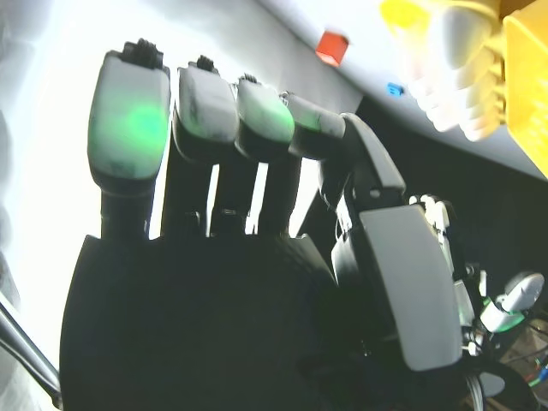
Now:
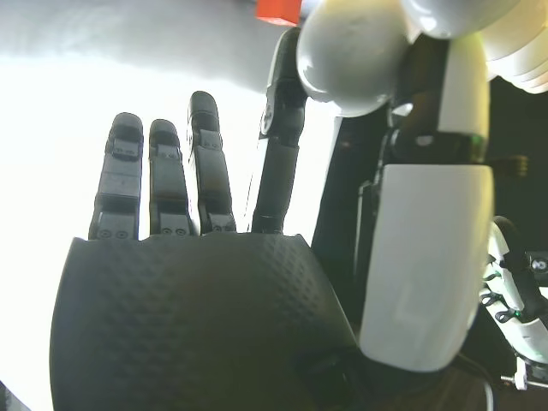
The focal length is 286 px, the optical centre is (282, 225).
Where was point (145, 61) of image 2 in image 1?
[234, 56]
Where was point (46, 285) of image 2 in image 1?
[93, 195]
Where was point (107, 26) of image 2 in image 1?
[221, 23]
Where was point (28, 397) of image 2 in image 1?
[24, 299]
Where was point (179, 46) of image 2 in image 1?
[258, 56]
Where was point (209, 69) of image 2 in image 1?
[271, 80]
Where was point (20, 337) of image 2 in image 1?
[48, 235]
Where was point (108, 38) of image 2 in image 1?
[218, 31]
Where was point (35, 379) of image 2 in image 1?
[39, 282]
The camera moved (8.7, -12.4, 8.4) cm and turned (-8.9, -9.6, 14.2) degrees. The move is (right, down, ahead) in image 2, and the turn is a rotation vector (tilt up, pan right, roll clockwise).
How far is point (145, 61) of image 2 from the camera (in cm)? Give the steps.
Same point in image 1: (234, 56)
Lens distortion: small
Corrected for the turn = (234, 56) rotated by (8.9, 9.6, -14.2) degrees = (231, 9)
Disparity in x = 231 - 145 = 86 px
Pixels from centre = 231 - 282 = -51 px
Depth = (focal length · move right - pixels from centre · move ahead) / disparity = (286 · 8.7 - (-51) · 8.4) / 86 = (2488.2 - (-428.4)) / 86 = 2916.6 / 86 = 33.9 cm
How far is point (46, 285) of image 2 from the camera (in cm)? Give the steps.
Same point in image 1: (93, 195)
Lens distortion: too large to triangulate
Depth ≈ 35.0 cm
